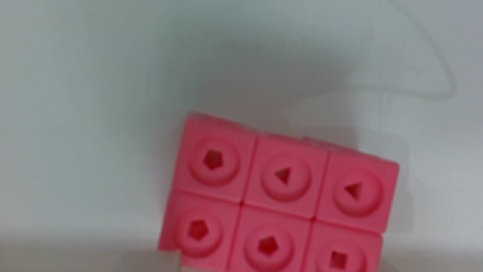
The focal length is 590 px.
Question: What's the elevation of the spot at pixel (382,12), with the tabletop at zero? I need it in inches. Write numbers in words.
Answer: Zero inches

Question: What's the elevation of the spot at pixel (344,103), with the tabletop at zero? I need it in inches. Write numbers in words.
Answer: Zero inches

